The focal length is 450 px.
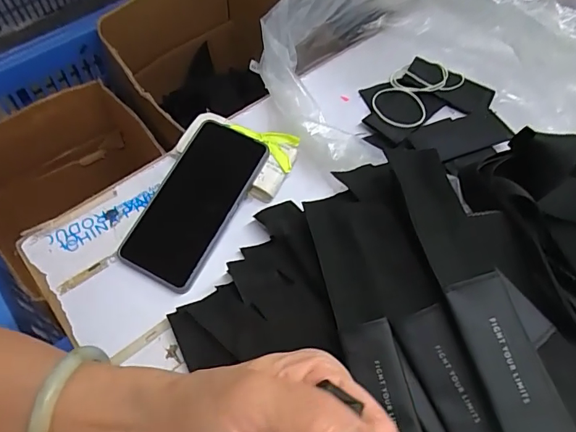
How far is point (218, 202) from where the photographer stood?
452 millimetres

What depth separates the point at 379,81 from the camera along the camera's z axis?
53.6 centimetres

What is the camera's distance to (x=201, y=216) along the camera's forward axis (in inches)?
17.61

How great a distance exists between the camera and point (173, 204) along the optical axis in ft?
1.474

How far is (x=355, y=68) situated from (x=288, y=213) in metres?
0.229

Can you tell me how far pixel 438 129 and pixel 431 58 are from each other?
110 millimetres

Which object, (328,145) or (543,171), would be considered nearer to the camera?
(543,171)

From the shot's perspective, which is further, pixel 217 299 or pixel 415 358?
pixel 217 299

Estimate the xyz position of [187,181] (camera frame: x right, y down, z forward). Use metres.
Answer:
(-0.103, -0.036, 0.454)

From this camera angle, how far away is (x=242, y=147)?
0.452 meters

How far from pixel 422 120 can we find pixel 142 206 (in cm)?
31.5

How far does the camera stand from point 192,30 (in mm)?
1105

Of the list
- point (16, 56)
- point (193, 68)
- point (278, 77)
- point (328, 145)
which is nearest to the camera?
point (328, 145)

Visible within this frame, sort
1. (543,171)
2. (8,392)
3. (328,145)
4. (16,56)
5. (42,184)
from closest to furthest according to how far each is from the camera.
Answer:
(8,392) < (543,171) < (328,145) < (16,56) < (42,184)

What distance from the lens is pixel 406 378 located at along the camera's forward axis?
0.312 m

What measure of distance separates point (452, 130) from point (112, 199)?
1.207 feet

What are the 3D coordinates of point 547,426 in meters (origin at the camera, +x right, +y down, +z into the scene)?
(0.156, 0.127, 0.272)

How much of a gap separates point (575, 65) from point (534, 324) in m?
0.263

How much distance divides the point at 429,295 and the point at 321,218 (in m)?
0.102

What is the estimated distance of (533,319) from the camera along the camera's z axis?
0.316 m

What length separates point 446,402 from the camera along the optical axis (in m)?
0.302

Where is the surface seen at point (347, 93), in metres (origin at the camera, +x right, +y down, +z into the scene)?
(0.069, -0.144, 0.527)

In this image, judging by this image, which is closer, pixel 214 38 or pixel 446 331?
pixel 446 331
